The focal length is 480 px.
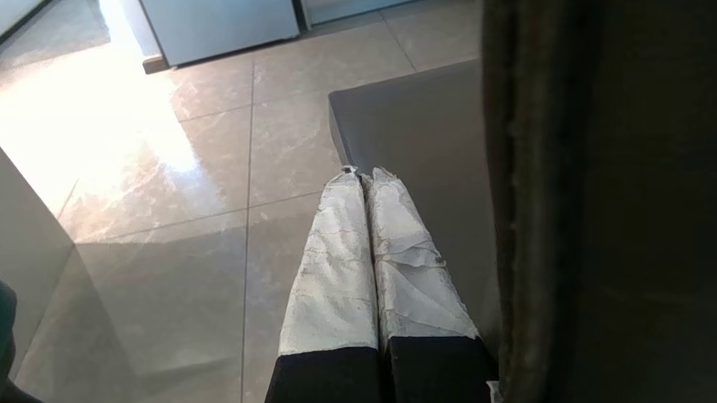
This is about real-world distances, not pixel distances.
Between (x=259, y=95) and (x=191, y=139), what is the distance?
32.4 centimetres

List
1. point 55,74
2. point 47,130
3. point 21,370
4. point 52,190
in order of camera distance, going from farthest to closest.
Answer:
point 55,74
point 47,130
point 52,190
point 21,370

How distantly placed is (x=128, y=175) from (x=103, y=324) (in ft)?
2.076

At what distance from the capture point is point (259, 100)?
5.822 feet

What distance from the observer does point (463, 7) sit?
2070mm

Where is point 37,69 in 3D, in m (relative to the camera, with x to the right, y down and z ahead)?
(-1.800, -0.743, 2.518)

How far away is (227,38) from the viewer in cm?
209.7

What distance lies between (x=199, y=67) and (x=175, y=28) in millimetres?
190

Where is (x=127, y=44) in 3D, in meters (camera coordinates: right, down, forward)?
(-1.250, -0.853, 2.473)

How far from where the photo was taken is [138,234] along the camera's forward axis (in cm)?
128.2

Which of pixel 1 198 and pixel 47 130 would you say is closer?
pixel 1 198

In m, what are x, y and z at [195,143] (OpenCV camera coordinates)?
(-0.565, -0.201, 1.607)

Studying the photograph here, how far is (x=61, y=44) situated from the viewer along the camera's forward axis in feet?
9.040

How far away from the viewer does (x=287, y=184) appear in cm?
134.9

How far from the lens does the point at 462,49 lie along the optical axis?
1.794 meters

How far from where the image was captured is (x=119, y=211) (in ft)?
4.508

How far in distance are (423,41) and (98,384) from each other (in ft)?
5.300

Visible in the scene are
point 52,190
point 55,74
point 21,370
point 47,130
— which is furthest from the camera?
point 55,74

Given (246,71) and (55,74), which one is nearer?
(246,71)

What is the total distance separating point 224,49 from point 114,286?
133.5cm

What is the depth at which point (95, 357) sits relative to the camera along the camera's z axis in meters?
0.981

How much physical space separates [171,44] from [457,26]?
4.052 ft
